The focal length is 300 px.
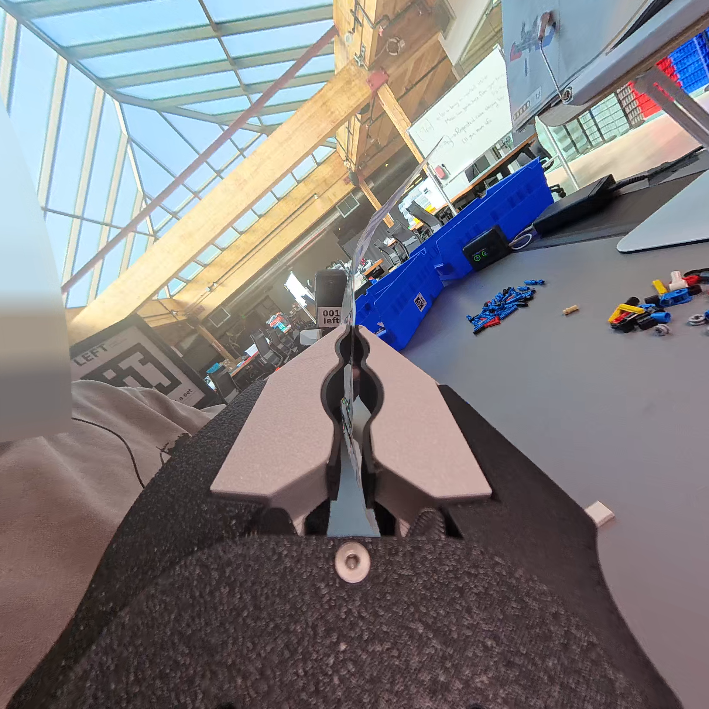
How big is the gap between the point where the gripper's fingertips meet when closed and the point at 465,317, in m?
0.37

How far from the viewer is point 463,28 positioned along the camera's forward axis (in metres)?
4.48

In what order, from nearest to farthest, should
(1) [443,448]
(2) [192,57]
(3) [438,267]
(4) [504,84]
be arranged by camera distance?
(1) [443,448], (3) [438,267], (4) [504,84], (2) [192,57]

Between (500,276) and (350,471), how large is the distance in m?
0.41

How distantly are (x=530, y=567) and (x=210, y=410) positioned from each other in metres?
0.53

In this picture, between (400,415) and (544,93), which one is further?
(544,93)

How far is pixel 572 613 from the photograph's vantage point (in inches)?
1.83

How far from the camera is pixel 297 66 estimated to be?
479.6 cm

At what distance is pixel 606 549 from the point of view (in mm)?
136

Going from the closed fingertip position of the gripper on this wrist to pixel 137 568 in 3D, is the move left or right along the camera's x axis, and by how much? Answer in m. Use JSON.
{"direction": "left", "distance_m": 0.038}

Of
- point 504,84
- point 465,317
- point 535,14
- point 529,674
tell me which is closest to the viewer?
point 529,674

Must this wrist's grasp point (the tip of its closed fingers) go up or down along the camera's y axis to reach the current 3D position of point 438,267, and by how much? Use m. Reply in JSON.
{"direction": "up", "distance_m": 0.188}

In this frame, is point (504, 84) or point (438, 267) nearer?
point (438, 267)

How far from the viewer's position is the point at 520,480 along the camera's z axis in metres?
0.07

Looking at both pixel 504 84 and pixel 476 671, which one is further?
pixel 504 84

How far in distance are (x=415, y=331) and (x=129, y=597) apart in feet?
1.89

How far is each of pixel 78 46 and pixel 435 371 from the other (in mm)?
6873

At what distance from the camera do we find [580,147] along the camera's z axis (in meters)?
4.57

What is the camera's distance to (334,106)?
4870mm

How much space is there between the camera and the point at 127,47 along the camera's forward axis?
14.245 ft

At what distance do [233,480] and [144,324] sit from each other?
0.93 metres

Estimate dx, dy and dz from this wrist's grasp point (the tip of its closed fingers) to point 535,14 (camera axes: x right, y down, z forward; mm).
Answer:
(188, -338, 156)

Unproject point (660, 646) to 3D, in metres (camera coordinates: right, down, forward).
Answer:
(0.109, 0.103, 0.105)

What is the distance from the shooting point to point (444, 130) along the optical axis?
8.709 feet

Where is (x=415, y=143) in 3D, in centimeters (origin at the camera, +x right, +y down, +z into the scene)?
(56.2, -192.7, 272.1)

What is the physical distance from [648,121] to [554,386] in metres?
5.43

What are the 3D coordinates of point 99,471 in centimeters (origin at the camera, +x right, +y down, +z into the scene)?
(-25.2, 11.5, 29.4)
